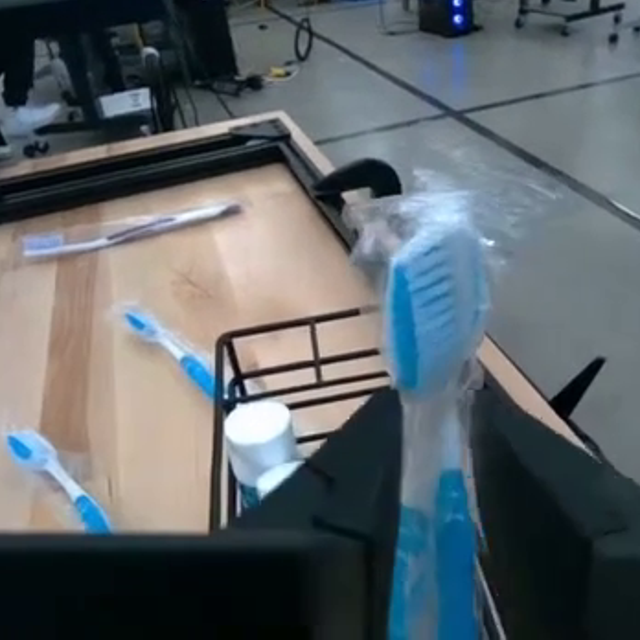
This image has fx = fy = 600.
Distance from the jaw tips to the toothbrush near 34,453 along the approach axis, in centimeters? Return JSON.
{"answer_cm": 16.8}
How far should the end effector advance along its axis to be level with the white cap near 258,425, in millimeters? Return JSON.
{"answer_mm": 76}
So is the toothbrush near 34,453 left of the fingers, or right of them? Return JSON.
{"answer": "left"}
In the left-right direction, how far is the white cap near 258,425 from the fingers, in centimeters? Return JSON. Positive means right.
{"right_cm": -5.1}
